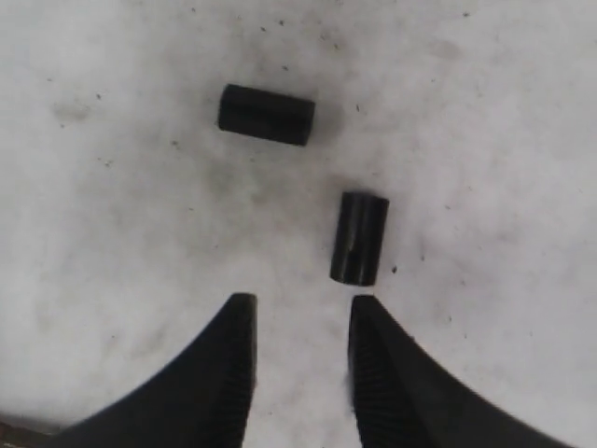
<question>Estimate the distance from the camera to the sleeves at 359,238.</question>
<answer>170 millimetres or so.</answer>
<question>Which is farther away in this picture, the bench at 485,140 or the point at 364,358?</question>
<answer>The bench at 485,140, it's more distant.</answer>
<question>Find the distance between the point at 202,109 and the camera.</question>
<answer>About 180 millimetres from the camera.</answer>
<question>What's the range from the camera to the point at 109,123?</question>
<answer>181 millimetres from the camera.</answer>
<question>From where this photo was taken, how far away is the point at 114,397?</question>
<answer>About 189 millimetres from the camera.</answer>
